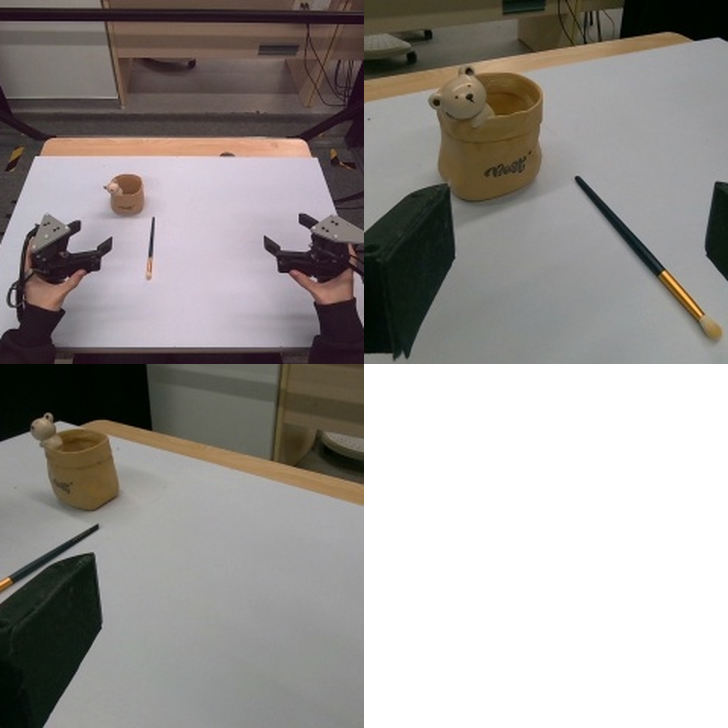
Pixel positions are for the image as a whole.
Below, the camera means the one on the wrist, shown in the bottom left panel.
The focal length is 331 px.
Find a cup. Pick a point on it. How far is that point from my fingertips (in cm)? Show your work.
Where the fingertips would meet: pixel (242, 564), depth ~ 11.2 cm
Cup: pixel (81, 469), depth ~ 36.9 cm
Forward = object depth - fingertip depth = 36.9 - 11.2 = 25.7 cm
Right of the fingertips ~ -16.0 cm
Down from the fingertips ~ -9.2 cm
Distance = sqrt(forward**2 + right**2 + down**2) = sqrt(25.7**2 + (-16.0)**2 + (-9.2)**2) = 31.6 cm
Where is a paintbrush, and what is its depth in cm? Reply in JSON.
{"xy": [23, 569], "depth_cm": 31.7}
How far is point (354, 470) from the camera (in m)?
1.772
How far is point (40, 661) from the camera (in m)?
0.063
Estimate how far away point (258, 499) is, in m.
0.419
